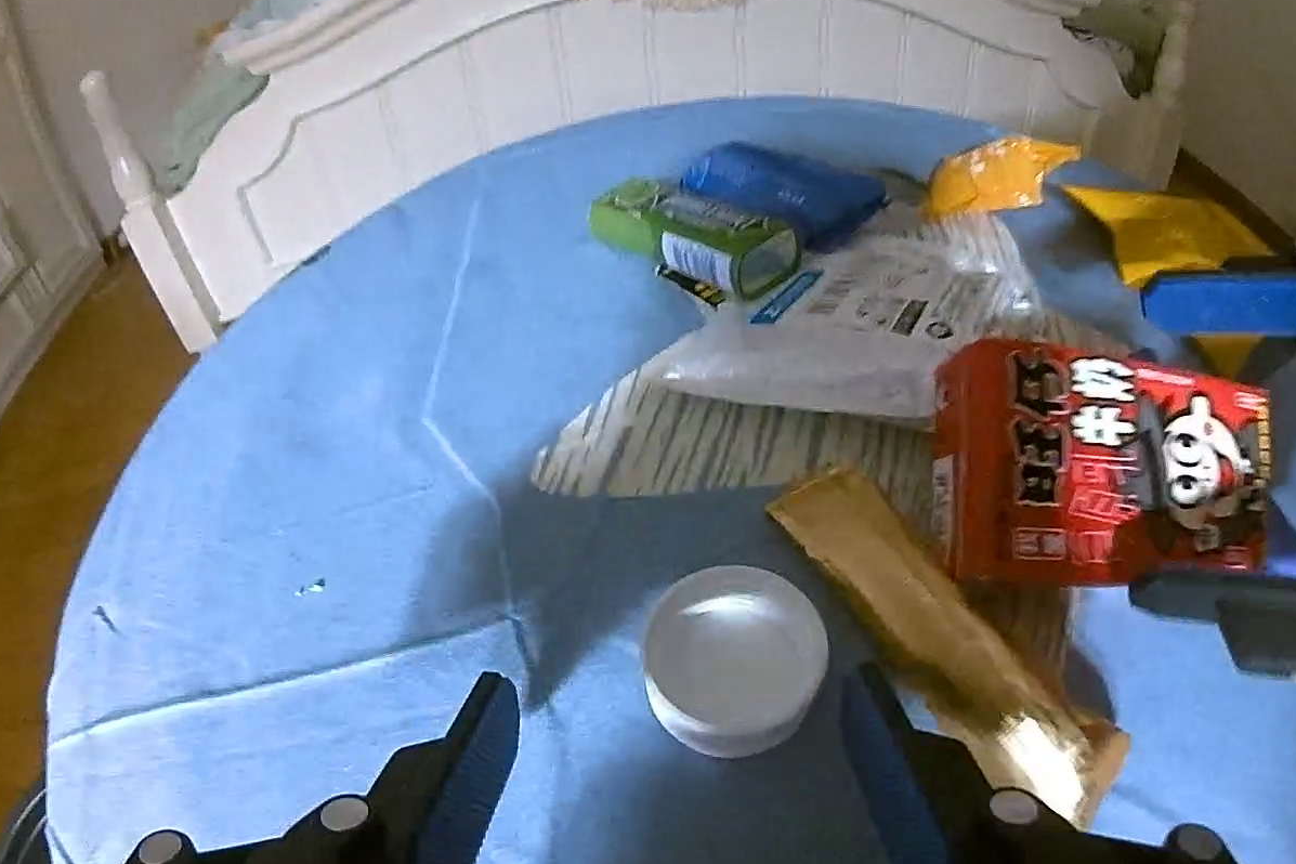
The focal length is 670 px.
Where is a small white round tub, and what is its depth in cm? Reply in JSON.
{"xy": [737, 660], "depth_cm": 12.6}
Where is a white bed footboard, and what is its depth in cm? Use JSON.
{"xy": [675, 21], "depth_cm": 75.2}
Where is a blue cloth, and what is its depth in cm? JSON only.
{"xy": [284, 497], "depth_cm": 16.7}
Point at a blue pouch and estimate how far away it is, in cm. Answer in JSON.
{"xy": [783, 190], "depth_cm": 22.0}
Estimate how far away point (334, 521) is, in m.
0.162
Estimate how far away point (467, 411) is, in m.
0.187
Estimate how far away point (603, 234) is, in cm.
23.5
